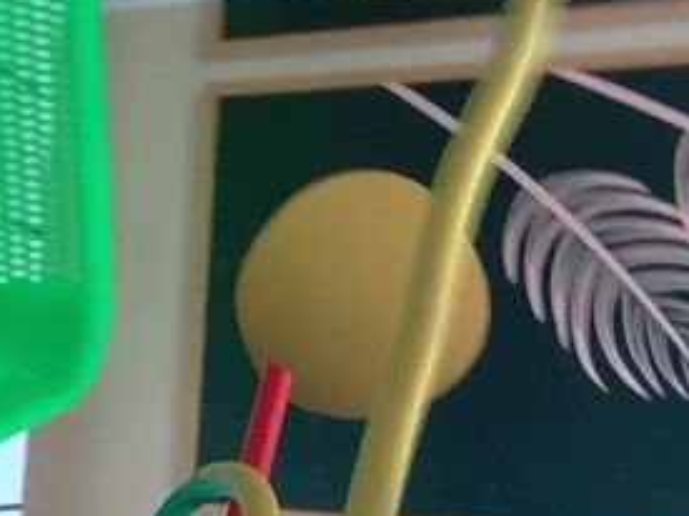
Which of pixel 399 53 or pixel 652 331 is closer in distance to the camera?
pixel 652 331

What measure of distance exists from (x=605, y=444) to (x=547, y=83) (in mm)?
245

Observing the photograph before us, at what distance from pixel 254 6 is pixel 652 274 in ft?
1.140

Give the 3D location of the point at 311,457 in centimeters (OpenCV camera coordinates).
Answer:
(-2.3, 14.3, 70.6)

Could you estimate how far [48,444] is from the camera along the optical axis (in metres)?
0.723

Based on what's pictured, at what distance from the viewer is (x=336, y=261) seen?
28.74 inches

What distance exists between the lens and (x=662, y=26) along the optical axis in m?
0.708

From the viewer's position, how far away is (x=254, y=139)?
76.0 cm

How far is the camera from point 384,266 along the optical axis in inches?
28.40

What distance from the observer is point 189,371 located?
736 millimetres

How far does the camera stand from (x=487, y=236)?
0.709 m

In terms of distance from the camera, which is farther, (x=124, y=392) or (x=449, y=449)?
(x=124, y=392)

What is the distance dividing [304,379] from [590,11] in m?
0.313

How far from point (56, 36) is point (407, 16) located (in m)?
0.269

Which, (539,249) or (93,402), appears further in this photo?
(93,402)

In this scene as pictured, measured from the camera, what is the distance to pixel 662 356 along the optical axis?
0.668m

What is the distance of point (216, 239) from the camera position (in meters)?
0.752

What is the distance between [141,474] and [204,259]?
6.70 inches

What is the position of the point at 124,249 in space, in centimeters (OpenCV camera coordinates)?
(-17.1, -0.7, 76.3)

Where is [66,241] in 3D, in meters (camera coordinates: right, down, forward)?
(-0.171, -0.011, 0.599)

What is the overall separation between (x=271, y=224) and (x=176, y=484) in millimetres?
207
